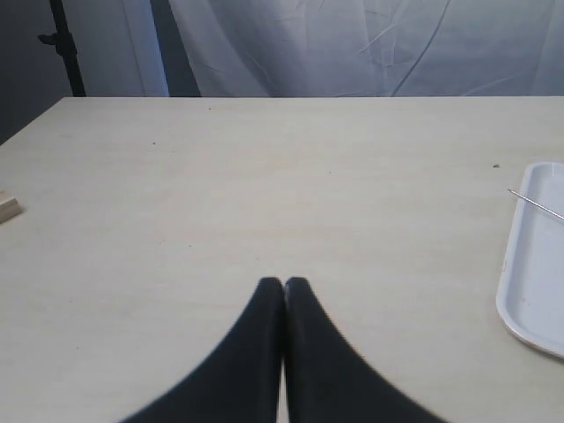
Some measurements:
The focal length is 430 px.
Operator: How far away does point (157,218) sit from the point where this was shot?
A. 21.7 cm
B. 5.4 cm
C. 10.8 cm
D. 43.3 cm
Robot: D.
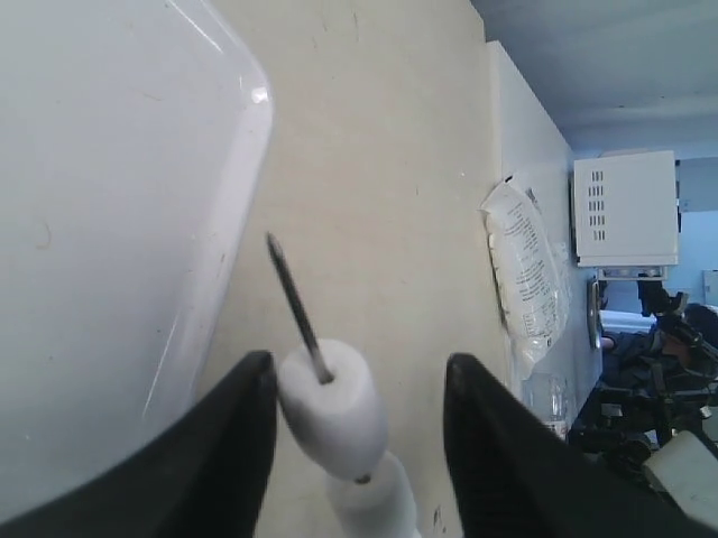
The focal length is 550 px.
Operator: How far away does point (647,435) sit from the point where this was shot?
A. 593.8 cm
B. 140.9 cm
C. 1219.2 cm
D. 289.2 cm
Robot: B.
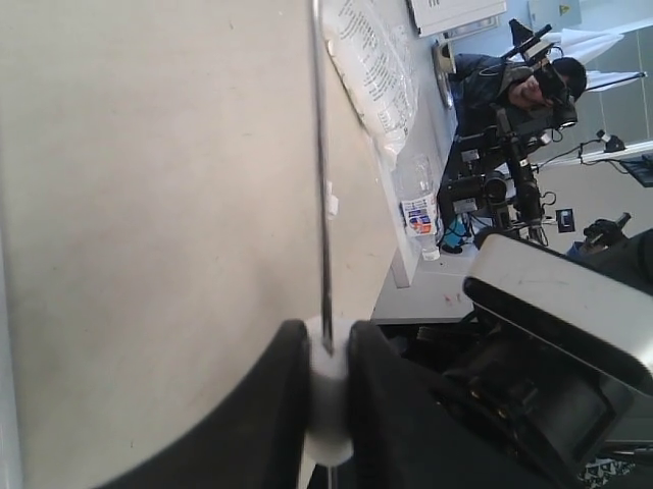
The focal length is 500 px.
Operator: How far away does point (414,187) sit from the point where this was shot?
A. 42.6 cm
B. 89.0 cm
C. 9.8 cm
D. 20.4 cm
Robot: B.
